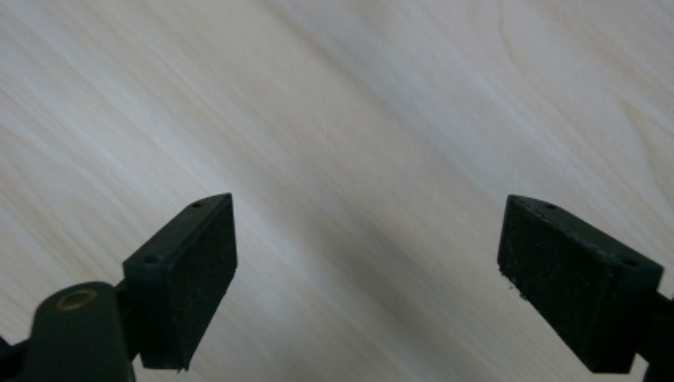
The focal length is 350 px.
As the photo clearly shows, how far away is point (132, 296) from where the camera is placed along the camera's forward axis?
64 mm

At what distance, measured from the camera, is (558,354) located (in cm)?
14.6

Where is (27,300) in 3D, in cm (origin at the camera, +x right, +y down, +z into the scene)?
(-13.2, 4.7, 14.7)

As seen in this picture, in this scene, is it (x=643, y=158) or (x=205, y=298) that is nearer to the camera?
(x=205, y=298)

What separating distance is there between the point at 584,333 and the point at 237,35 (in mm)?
158

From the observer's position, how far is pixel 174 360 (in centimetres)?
6.8

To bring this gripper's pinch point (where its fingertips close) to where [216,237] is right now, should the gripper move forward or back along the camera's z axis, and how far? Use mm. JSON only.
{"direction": "back", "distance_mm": 27}

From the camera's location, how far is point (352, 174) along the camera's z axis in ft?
0.489

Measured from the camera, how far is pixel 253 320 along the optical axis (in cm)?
14.7

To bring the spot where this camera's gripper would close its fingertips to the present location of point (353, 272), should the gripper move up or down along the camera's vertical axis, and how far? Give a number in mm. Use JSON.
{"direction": "down", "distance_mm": 29}

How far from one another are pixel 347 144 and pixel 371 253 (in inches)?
1.90

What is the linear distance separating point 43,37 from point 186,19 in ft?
0.217

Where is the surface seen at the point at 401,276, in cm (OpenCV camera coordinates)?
(2.8, 3.6, 14.7)

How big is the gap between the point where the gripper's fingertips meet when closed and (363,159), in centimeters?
4.2

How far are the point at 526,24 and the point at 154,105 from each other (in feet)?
0.547

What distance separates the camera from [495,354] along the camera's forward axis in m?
0.146

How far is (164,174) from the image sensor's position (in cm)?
14.9

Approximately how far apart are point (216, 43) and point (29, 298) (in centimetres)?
13.6

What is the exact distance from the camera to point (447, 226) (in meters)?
0.148

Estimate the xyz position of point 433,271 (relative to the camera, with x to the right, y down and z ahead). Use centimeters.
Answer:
(4.1, 3.4, 14.7)

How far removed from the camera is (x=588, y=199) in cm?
14.8

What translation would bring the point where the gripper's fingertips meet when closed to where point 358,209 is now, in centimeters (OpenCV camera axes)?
(0.1, 0.1, 3.6)

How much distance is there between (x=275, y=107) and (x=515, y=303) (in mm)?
133
